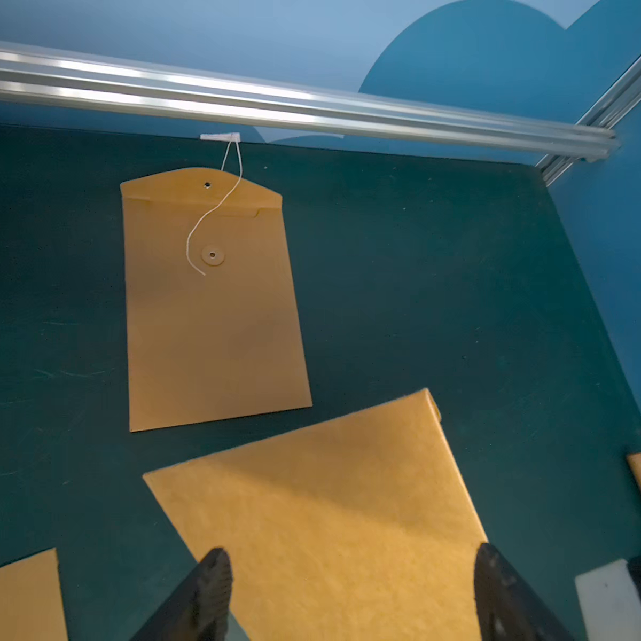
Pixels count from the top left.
- Tell me the sideways distance I'd have to cover to line up with the round button at x=211, y=252. In inches, please.
= left by 6.1
- From the tips of the fingers, how far forward along the approach axis is the round button at x=211, y=252, in inches? Number only.
= 13.1
